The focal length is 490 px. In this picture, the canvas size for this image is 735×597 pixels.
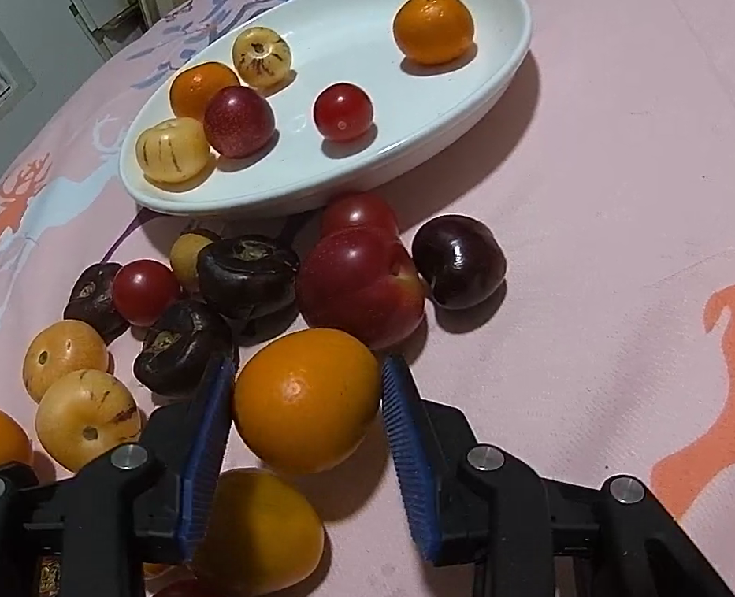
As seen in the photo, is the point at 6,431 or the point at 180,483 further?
the point at 6,431

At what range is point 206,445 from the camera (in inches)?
3.43

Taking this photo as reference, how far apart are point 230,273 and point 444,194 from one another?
0.094 m

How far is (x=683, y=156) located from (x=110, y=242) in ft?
0.989

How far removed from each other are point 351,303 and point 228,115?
14.6 cm

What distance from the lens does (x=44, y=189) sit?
33.8cm

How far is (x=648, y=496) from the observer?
2.83 inches

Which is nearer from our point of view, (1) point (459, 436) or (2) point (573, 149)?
(1) point (459, 436)

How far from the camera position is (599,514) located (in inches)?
2.89

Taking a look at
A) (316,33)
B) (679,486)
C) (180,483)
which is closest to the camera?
(180,483)

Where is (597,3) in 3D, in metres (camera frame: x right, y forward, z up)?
(0.168, 0.265, 0.197)

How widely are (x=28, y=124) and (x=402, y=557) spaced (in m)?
1.542

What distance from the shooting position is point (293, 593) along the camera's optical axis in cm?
11.9

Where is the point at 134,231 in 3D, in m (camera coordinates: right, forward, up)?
(-0.134, 0.256, 0.037)

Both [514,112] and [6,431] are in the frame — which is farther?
[514,112]

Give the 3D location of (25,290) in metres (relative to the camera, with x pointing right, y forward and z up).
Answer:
(-0.216, 0.253, 0.000)

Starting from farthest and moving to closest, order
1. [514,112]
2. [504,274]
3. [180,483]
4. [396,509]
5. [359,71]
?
[359,71] > [514,112] > [504,274] > [396,509] > [180,483]

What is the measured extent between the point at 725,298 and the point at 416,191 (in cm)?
13.3

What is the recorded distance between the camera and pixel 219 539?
0.103 metres

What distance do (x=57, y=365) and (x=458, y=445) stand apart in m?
0.165

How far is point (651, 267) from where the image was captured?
0.472 feet

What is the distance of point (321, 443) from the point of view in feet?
0.368

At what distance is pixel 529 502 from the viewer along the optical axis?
0.072 m
